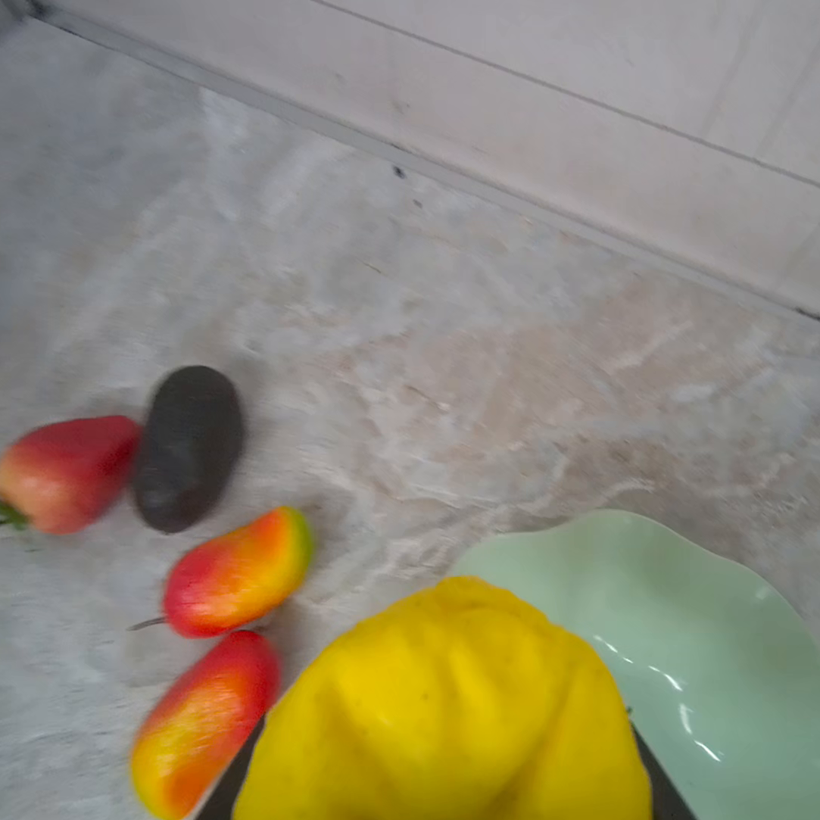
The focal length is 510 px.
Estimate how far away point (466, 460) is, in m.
0.326
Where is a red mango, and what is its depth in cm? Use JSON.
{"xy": [216, 703], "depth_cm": 24.5}
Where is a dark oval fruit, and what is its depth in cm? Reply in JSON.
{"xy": [190, 447], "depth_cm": 28.6}
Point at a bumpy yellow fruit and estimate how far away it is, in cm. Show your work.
Location: (447, 734)
Edges: (266, 726), (628, 726)
Size in the image = 628 - 266 = 362 px
Actual size ≈ 5.2 cm
Distance from the camera = focal length × actual size / size in the image = 510 × 5.2 / 362 = 7.3 cm
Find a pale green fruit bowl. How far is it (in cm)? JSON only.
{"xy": [746, 715], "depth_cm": 25.2}
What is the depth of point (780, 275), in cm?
37.5
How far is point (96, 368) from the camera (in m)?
0.344
